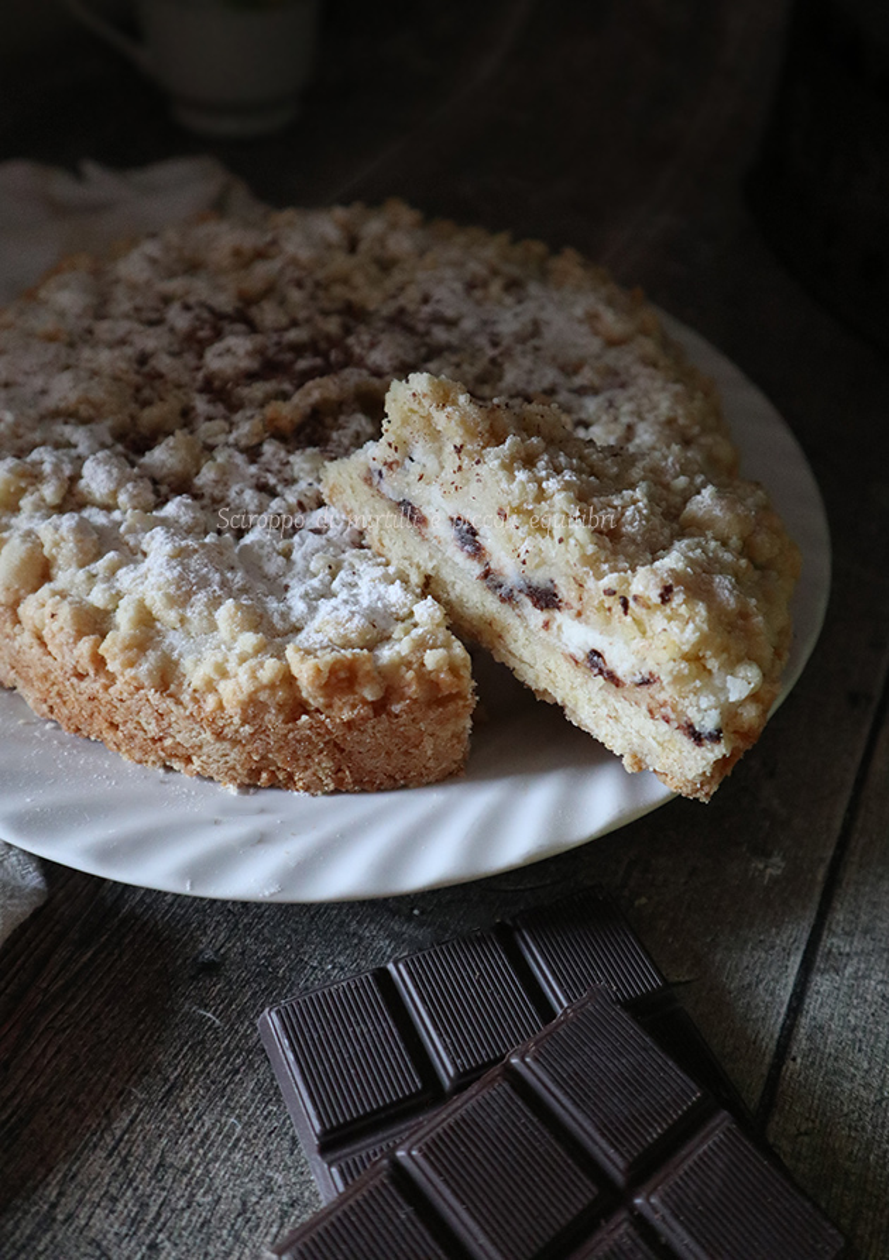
* **the slice of crumb cake at (586,569) aperture needed (cm):** 7
* **the dark chocolate bar at (572,1166) depth from viewpoint (cm):** 36
* **the slice of crumb cake at (586,569) span (cm):** 11
* **the slice of crumb cake at (586,569) range from camera (cm):** 41
* **true distance the slice of crumb cake at (586,569) to the dark chocolate bar at (572,1166) (cm):** 13
